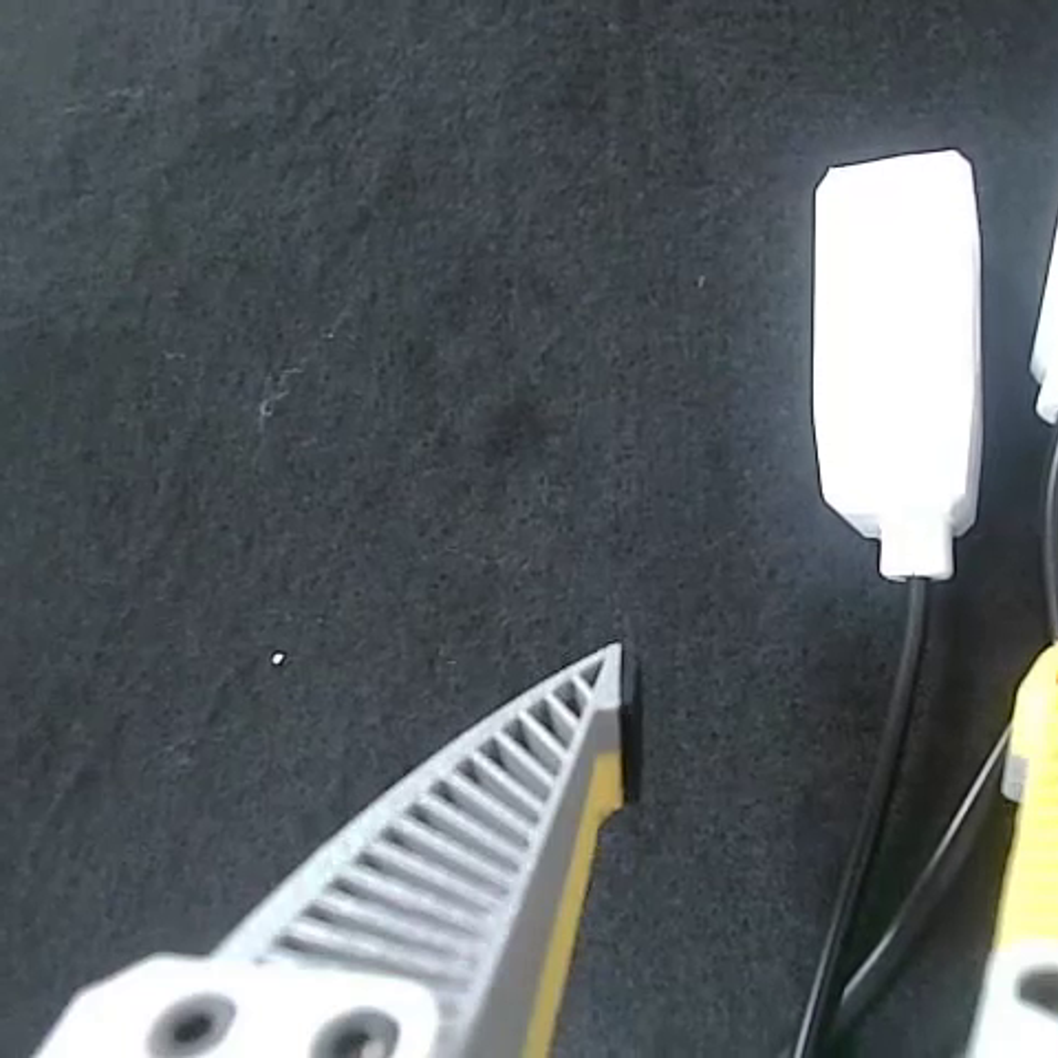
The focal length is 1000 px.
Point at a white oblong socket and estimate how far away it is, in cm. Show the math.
Location: (898, 353)
Edge pixels: (893, 158), (900, 581)
Apparent size = sqrt((900 - 893)^2 + (581 - 158)^2) = 423 px
Real size ≈ 5.8 cm
Depth = focal length * real size / apparent size = 1000 * 5.8 / 423 = 13.7 cm
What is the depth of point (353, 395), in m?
0.197
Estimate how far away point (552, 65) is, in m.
0.202
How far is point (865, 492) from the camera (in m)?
0.135
